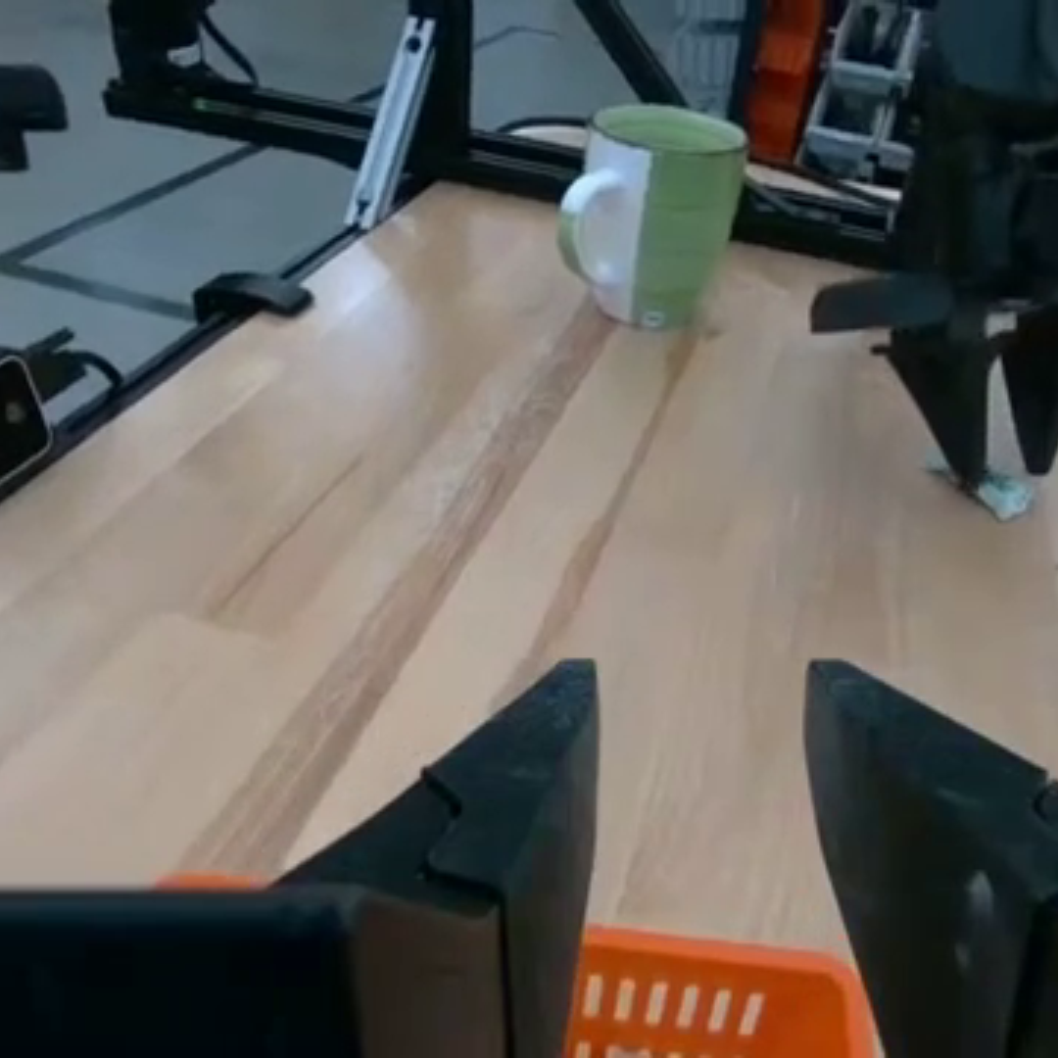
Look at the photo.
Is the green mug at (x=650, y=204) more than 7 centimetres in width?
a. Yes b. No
a
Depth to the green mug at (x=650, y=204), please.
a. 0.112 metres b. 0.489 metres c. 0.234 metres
b
